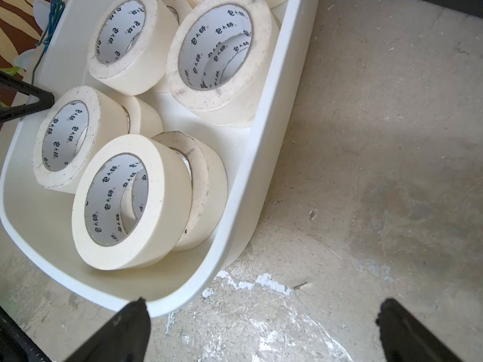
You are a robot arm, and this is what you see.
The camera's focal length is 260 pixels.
**Question:** If the robot must leave behind whichever item appears nearer the top of the photo, which of the tape roll at <135, 230> or the larger-looking roll at <137, 44> does it take?
[A] the tape roll
[B] the larger-looking roll
**Answer:** [A] the tape roll

**Question:** If the robot turned its wrist camera as little as possible so that the larger-looking roll at <137, 44> ended up dead centre, would it turn left or right?
[A] right
[B] left
**Answer:** [B] left

**Question:** Moving sideways at a steady speed, the tape roll at <135, 230> would exit the picture slowest by heading which way, left or right?
[A] right
[B] left
**Answer:** [A] right

**Question:** If the tape roll at <135, 230> were moved to the opposite side of the gripper, would it then be to the left of the gripper from the camera's view?
[A] yes
[B] no
**Answer:** [B] no

